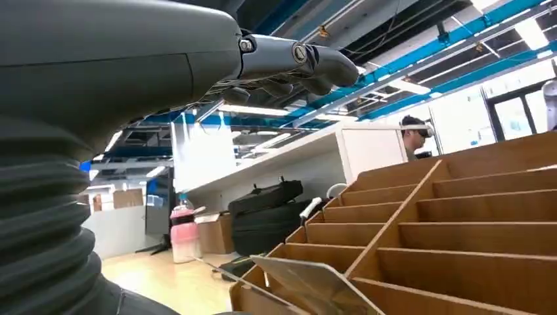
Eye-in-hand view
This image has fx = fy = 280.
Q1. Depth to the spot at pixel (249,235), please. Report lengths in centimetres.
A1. That's 71.0 centimetres.

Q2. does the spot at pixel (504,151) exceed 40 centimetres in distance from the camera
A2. No.

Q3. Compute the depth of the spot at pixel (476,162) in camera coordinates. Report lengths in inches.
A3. Depth: 7.7 inches.

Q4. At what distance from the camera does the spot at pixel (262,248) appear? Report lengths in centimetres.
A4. Roughly 68.5 centimetres.

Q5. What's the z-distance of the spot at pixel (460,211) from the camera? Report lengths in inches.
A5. It's about 6.3 inches away.

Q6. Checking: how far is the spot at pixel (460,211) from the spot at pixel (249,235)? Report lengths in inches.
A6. approx 23.8 inches

